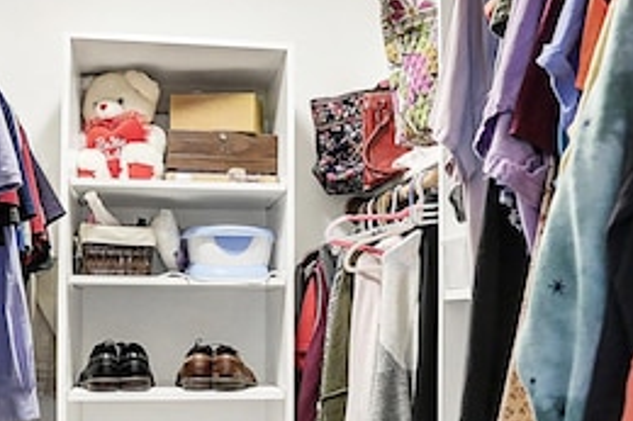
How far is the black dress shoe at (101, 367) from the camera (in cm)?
218.8
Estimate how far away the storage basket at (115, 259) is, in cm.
217.0
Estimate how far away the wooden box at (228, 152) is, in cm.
220.3
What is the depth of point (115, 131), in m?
2.197
